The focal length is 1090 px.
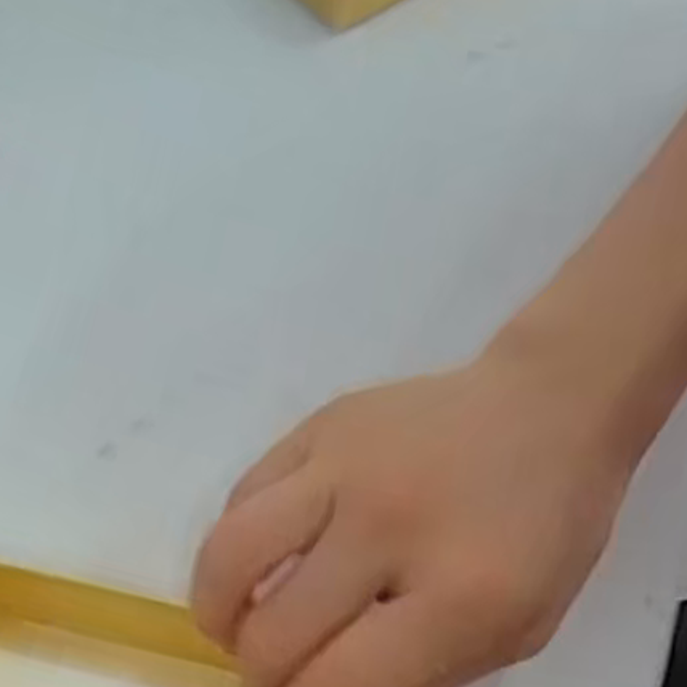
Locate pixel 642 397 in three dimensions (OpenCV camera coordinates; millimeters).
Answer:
(84, 15, 306)

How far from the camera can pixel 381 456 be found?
28.2cm

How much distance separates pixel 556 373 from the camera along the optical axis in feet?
1.006

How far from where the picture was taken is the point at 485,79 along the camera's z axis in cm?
45.8

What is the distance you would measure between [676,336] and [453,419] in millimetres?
73

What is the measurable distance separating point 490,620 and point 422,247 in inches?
8.10

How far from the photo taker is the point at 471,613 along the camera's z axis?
0.862 feet

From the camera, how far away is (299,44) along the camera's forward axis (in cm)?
45.1

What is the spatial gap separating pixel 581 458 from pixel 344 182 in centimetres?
18.3

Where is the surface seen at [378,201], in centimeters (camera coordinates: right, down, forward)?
(1.4, -5.8, 43.8)

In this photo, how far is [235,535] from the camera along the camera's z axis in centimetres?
27.6

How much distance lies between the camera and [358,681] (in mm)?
265

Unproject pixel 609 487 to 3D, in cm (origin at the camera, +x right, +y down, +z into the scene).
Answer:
(7.1, 3.8, 29.4)

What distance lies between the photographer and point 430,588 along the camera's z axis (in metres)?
0.261

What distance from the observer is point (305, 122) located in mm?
436
